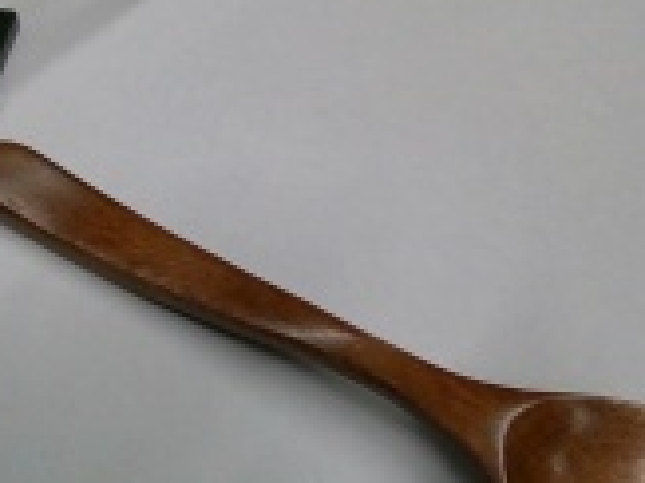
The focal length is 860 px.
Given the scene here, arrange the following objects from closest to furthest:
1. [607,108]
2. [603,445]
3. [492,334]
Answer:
[603,445] → [492,334] → [607,108]

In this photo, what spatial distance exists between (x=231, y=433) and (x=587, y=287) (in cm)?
8.1

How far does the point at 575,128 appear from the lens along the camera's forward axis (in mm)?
215

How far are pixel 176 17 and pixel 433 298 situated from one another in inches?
4.14

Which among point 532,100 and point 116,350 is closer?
point 116,350

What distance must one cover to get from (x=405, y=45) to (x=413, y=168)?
46 mm

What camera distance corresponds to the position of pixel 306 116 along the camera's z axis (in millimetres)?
205

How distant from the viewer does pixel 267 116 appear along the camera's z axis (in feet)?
0.665

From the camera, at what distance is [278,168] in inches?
7.57

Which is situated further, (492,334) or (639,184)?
(639,184)

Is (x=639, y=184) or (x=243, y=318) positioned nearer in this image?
(x=243, y=318)

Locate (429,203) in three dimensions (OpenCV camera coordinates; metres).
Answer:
(0.023, -0.009, 0.191)

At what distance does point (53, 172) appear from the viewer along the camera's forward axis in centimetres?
17.3

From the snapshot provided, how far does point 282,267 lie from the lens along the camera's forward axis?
0.174m

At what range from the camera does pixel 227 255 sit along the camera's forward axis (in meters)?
0.174

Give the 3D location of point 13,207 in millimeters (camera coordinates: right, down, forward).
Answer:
(-62, -7, 168)

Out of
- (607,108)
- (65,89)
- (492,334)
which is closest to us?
(492,334)

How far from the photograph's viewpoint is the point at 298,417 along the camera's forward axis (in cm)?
15.3

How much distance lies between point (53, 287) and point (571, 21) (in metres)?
0.164

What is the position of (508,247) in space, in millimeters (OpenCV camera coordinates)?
(40, 1, 186)

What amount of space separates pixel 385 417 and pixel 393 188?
0.057 meters

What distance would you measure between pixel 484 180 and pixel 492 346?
0.046 meters

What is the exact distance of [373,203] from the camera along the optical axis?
0.189m
